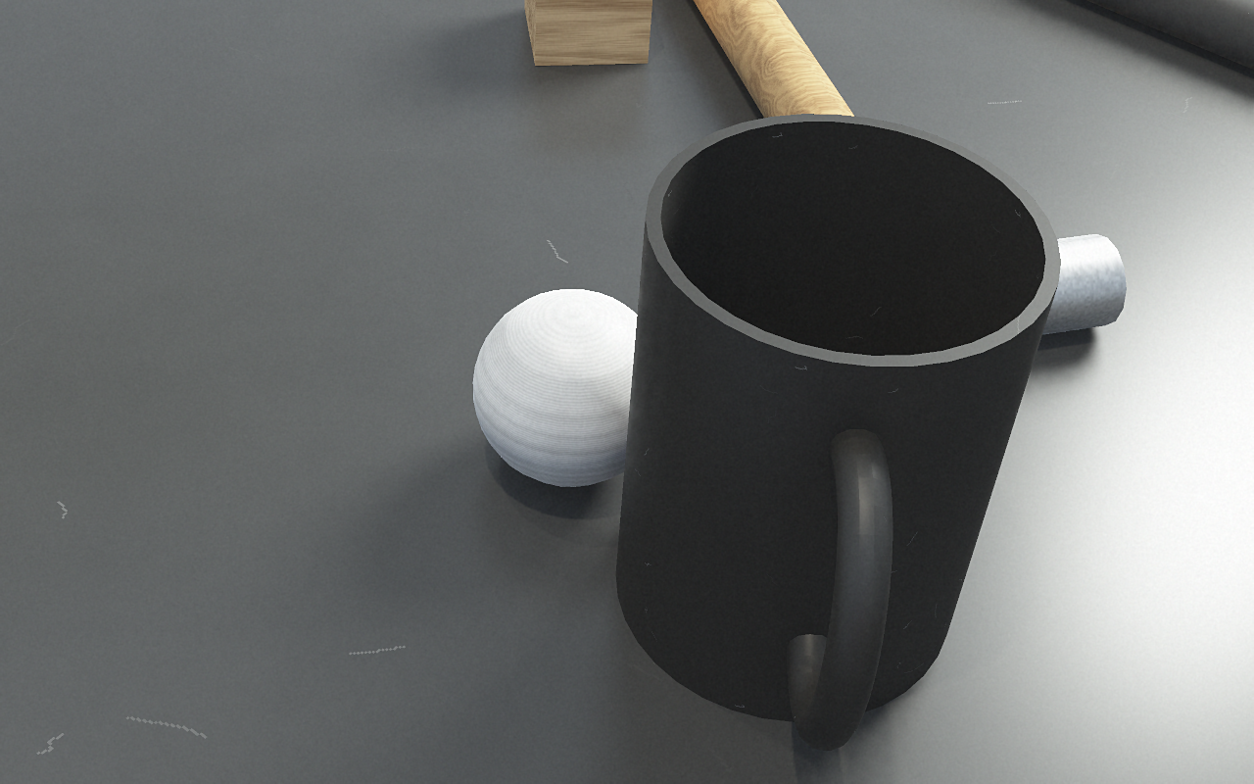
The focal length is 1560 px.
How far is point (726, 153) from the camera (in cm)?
33.2
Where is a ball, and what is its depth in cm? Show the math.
Location: (558, 386)
Opposite edges: (544, 482), (559, 290)
Size in the image = √((559 - 544)² + (482 - 290)²) = 193 px
Actual size ≈ 4.7 cm
Distance = focal length × actual size / size in the image = 1560 × 4.7 / 193 = 38.0 cm
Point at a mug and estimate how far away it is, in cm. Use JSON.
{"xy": [809, 417], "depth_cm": 28.9}
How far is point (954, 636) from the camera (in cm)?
37.3
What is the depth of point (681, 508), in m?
0.323
